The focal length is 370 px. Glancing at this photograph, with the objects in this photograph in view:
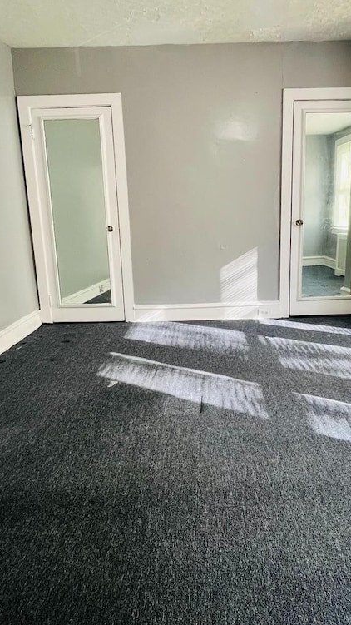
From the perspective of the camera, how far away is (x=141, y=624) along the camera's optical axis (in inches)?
39.4

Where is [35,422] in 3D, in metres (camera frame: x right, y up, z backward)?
(-0.73, -0.58, -2.06)

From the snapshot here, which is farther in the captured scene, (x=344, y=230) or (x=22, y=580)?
(x=344, y=230)

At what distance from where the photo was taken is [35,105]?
3.44 metres

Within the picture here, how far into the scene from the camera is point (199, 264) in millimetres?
3653

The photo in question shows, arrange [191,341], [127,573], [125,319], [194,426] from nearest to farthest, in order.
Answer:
[127,573] → [194,426] → [191,341] → [125,319]

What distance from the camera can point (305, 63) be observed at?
318cm

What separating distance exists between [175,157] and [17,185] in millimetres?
1474

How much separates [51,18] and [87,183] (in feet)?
4.18

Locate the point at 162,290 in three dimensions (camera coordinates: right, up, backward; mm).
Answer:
(-115, 229, -3745)

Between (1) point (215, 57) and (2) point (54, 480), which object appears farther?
(1) point (215, 57)

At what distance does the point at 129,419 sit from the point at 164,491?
0.59 metres

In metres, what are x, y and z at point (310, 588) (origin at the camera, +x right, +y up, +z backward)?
(0.39, -0.78, -1.05)

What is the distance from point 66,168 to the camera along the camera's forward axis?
11.9ft

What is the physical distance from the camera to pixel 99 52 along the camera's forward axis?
10.8 ft

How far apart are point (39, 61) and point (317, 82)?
2528 mm

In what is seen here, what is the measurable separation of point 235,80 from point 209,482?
3.33 metres

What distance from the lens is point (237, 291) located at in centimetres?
369

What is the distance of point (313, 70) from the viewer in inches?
125

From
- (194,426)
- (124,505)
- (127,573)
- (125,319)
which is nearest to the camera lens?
(127,573)

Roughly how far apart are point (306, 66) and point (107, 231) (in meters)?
2.38

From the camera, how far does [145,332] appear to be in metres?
3.47
